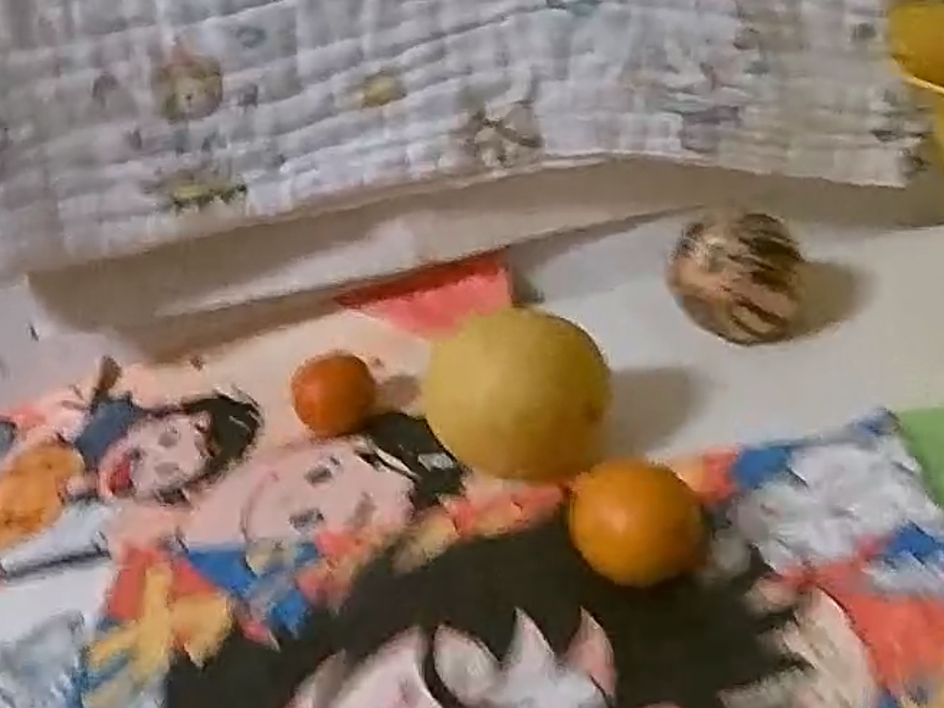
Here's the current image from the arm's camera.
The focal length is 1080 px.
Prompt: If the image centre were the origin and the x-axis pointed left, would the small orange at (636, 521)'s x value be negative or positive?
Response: negative

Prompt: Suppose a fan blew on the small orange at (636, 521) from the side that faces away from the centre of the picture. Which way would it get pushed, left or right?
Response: left

